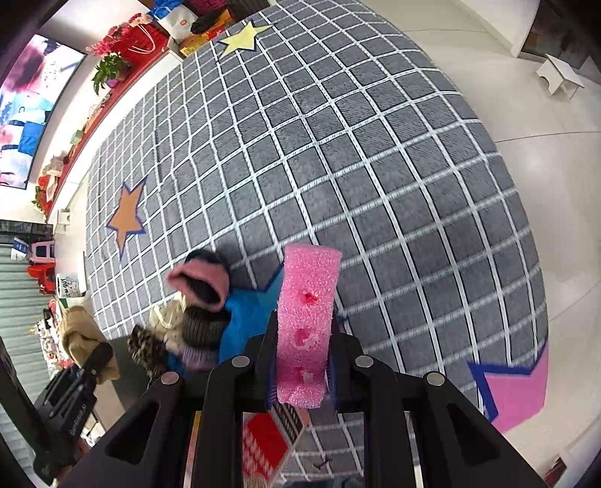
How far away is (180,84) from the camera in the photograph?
0.332 m

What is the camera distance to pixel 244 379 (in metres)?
0.068

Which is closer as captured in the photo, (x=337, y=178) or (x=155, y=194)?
(x=337, y=178)

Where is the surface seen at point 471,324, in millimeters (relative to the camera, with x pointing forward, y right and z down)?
(173, 169, 76)

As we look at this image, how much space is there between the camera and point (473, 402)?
6.23 inches

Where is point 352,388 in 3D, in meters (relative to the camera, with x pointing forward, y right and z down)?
(0.065, 0.017, 0.048)

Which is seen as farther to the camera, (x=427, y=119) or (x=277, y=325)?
(x=427, y=119)

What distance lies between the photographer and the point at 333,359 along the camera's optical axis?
78 millimetres

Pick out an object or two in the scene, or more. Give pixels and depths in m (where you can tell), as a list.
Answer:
- pink foam sponge [306, 320]: 0.087 m
- pink star [516, 391]
- white stool [561, 77]

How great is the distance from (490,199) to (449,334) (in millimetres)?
141

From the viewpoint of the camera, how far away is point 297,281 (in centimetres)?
9.1

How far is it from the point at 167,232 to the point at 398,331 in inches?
12.65

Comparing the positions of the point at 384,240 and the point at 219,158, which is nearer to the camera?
the point at 384,240

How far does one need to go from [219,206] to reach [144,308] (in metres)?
0.221

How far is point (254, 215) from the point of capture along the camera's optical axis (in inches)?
10.06

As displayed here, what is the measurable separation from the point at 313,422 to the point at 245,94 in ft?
1.433

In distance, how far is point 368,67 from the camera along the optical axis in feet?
0.720

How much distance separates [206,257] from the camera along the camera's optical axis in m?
0.229
